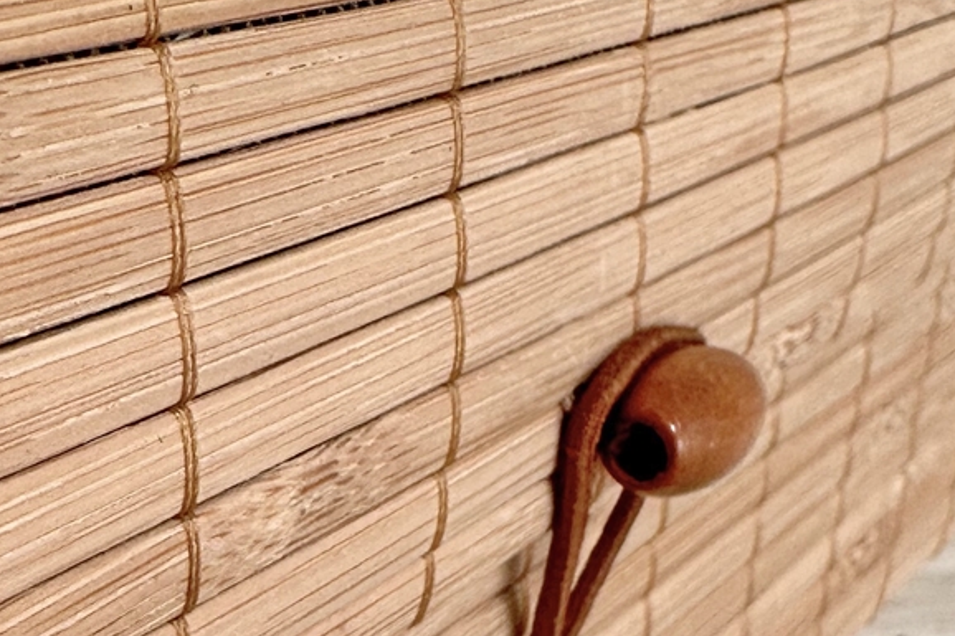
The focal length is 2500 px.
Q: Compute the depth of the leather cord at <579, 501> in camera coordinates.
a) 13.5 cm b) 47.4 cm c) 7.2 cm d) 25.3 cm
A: d) 25.3 cm
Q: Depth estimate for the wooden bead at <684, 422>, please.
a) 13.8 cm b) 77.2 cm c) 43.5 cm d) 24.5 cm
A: d) 24.5 cm
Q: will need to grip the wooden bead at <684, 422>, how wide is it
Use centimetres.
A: 1.3 cm
